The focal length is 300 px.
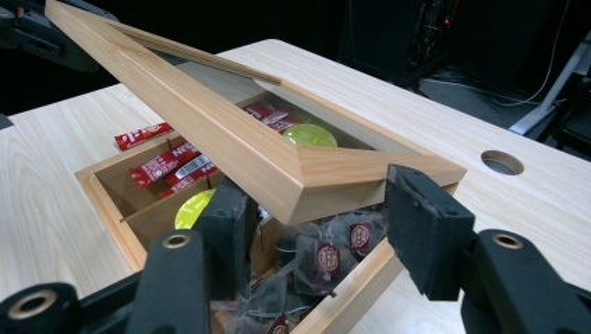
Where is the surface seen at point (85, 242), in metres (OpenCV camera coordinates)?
(-0.201, 0.073, 0.289)

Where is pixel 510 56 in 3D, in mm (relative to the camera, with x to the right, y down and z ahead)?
(1106, -567, 1540)

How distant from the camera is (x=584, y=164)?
0.390 m

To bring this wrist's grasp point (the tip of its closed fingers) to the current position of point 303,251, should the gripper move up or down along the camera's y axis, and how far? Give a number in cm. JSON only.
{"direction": "down", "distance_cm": 5.0}

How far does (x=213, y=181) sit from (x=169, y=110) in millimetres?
158

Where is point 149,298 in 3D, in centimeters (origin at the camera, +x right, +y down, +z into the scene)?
(-2.4, 2.1, 4.9)

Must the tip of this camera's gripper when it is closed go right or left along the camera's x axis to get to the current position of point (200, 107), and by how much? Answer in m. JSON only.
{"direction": "left", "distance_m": 0.039}

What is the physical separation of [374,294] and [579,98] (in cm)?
103.4

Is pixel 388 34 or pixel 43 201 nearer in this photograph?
pixel 43 201

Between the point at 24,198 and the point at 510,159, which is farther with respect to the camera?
the point at 510,159

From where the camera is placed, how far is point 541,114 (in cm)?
164.8

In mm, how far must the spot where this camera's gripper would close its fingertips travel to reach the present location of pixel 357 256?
129

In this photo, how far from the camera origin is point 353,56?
1.841m

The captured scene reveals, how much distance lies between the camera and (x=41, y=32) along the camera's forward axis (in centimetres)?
18.1

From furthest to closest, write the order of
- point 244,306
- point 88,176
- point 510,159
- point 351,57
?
point 351,57, point 510,159, point 88,176, point 244,306

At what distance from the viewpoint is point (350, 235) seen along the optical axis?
22.6cm

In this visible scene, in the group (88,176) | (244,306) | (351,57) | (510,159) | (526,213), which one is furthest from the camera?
(351,57)

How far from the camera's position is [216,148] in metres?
0.089

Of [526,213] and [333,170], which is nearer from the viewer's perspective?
[333,170]

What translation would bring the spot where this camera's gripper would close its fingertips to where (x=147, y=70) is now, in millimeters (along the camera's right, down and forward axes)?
(-68, -45, 7)

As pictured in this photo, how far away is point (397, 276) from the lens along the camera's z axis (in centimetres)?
26.8

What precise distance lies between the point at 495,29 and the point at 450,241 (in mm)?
1996

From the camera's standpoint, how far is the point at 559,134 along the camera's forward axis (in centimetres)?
88.6

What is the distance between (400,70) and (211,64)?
1.684 meters

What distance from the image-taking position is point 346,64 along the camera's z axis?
1.883 metres

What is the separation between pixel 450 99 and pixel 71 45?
1.967 metres

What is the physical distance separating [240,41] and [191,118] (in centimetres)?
145.4
